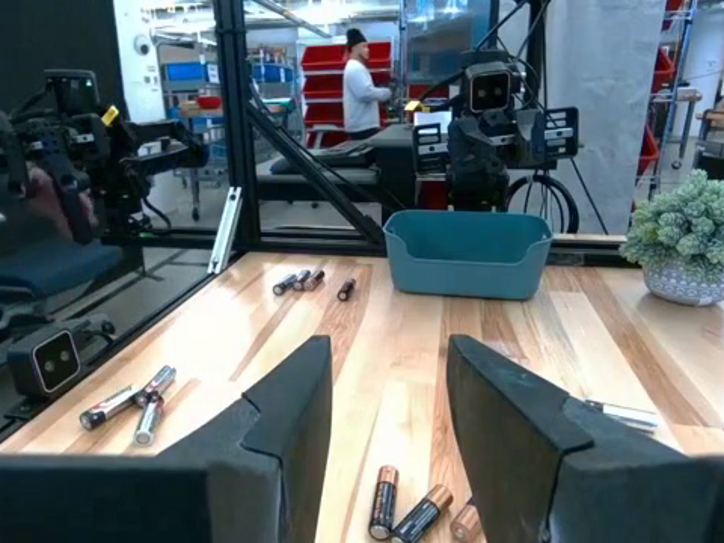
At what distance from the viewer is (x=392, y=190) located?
1122 mm

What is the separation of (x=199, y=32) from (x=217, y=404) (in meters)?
4.183

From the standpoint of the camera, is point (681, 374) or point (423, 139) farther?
point (423, 139)

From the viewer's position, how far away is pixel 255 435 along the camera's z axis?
63mm

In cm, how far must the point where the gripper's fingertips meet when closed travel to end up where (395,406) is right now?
31.1

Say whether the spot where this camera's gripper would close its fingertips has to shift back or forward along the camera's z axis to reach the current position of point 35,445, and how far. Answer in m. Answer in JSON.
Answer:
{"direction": "forward", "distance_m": 0.244}

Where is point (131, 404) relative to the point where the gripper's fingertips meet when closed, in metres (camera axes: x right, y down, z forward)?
(-0.200, 0.093, 0.292)

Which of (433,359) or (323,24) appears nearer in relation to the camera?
(433,359)

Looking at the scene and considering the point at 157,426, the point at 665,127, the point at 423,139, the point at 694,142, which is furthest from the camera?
the point at 694,142

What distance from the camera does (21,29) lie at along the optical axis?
200.6cm

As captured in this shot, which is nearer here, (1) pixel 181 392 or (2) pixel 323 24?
(1) pixel 181 392

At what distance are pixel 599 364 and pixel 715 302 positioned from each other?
0.214 meters

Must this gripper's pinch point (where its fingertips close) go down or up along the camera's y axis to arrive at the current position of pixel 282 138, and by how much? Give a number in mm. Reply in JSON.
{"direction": "up", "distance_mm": 221}

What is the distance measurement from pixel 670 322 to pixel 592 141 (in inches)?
82.00

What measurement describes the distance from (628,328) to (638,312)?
4.7 centimetres

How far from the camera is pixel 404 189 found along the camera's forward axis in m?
1.121

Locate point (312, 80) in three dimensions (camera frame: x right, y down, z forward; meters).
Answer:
(-0.385, -1.474, 3.771)

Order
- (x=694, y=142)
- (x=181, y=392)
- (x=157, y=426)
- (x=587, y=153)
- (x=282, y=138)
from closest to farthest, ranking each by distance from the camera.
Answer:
(x=157, y=426), (x=181, y=392), (x=282, y=138), (x=587, y=153), (x=694, y=142)

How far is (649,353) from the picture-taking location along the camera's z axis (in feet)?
1.599

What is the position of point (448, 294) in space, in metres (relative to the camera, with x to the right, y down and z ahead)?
(0.109, 0.030, 0.629)

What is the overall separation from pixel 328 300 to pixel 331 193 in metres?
0.213

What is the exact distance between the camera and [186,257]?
80.8cm

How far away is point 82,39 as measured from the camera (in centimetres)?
231.3

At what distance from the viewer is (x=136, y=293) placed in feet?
8.555

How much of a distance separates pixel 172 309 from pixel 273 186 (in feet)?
1.858

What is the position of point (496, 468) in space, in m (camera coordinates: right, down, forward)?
(0.021, 0.031, 0.078)

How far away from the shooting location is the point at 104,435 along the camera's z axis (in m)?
0.366
